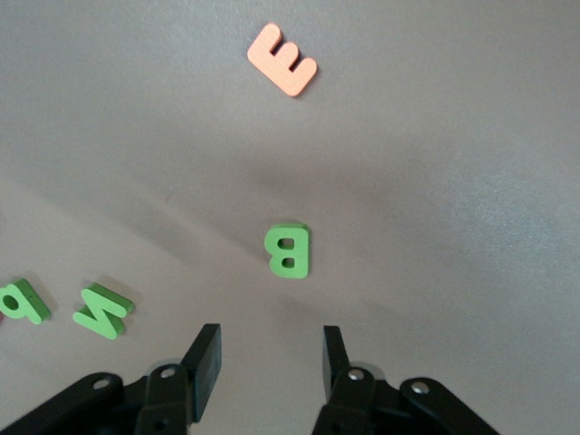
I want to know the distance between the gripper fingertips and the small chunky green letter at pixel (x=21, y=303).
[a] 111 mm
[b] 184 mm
b
